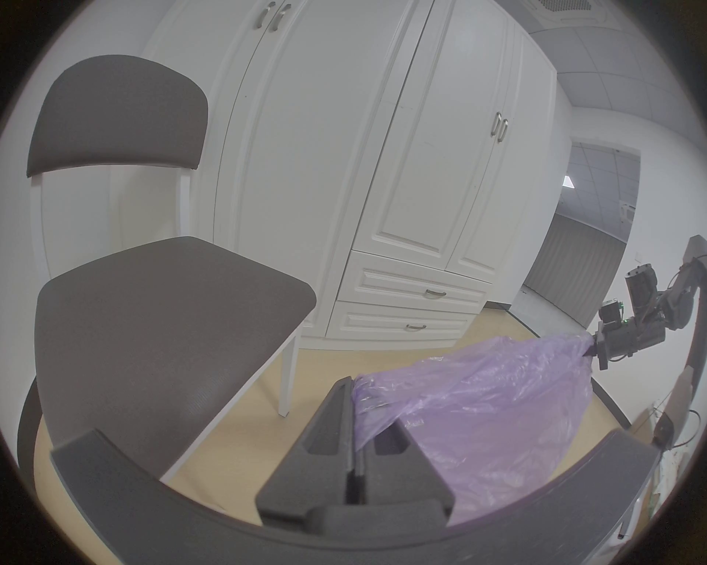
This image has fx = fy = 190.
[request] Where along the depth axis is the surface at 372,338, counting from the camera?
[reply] 79.4 cm
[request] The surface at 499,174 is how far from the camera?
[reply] 56.3 cm
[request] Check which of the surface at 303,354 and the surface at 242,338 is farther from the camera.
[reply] The surface at 303,354
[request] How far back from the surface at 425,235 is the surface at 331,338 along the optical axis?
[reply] 12.9 cm
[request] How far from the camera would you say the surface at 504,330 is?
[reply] 148.1 cm
